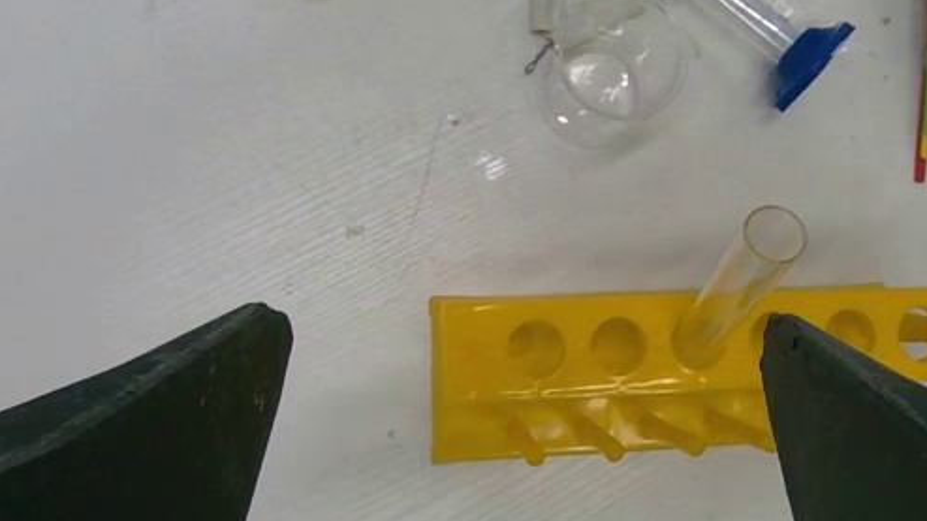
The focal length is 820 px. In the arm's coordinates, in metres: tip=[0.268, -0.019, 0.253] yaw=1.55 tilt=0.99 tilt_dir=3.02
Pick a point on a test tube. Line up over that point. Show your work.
Test tube: pixel (771, 243)
Going straight down, the gripper lands at: (472, 319)
Offset right in the image ≈ 0.078 m
Offset up in the image ≈ 0.023 m
Image right, in the arm's axes = (cos(yaw), sin(yaw)) = (cos(1.55), sin(1.55)) = (0.021, 1.000)
Image up, in the arm's axes = (-sin(yaw), cos(yaw)) = (-1.000, 0.021)
Move = offset right · image right + offset up · image up = 0.078 · (0.021, 1.000) + 0.023 · (-1.000, 0.021) = (-0.021, 0.078) m
New position = tip + move = (0.268, -0.019) + (-0.021, 0.078) = (0.247, 0.059) m
Length of the move = √((-0.021)² + 0.078²) = 0.081 m
Already lined up (within 0.02 m)? 0.081 ≥ 0.02, so no
